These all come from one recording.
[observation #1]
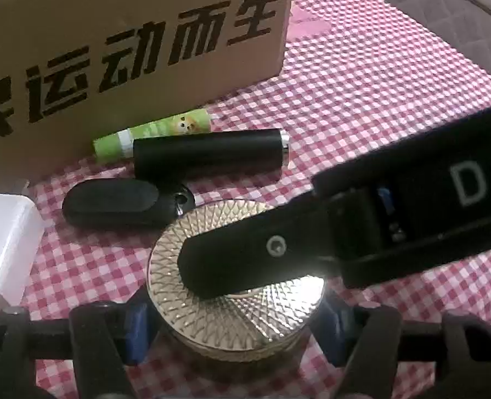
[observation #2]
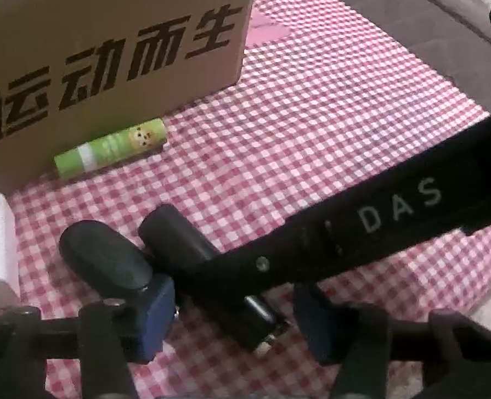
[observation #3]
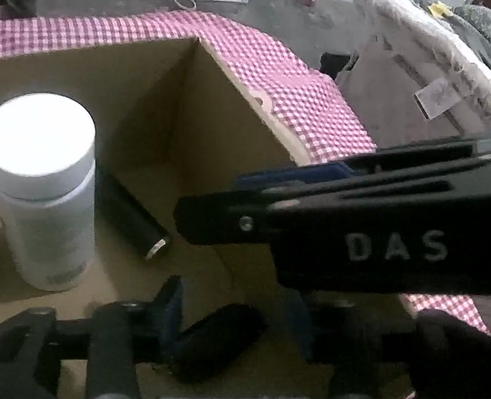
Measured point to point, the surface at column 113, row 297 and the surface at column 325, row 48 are one hundred seventy-six centimetres apart.
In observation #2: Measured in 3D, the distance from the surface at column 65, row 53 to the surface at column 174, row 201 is ten centimetres.
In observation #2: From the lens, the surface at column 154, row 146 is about twenty-four centimetres away.
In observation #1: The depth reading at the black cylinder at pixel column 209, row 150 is twenty-one centimetres.
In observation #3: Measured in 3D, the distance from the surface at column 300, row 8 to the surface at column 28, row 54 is two hundred three centimetres.
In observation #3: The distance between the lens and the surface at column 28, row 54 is nineteen centimetres.
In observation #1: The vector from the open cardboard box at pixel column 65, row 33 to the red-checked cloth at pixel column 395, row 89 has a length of twenty-three centimetres.
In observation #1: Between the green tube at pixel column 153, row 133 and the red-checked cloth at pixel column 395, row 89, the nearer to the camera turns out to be the green tube.
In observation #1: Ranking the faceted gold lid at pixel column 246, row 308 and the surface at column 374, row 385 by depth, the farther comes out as the faceted gold lid at pixel column 246, row 308.
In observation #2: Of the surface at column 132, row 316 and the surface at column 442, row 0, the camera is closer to the surface at column 132, row 316.
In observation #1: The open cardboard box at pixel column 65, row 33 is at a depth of seventeen centimetres.
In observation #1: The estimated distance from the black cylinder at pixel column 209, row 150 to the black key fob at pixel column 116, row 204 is five centimetres.
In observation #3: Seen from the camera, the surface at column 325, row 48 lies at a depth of one hundred seventy-seven centimetres.
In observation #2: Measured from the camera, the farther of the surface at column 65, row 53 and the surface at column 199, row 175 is the surface at column 199, row 175.
